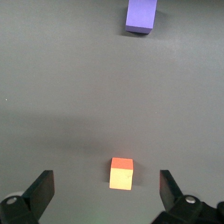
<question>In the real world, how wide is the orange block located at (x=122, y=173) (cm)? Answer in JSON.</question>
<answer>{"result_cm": 6}</answer>
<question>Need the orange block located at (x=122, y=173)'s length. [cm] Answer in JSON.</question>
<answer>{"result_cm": 8}</answer>
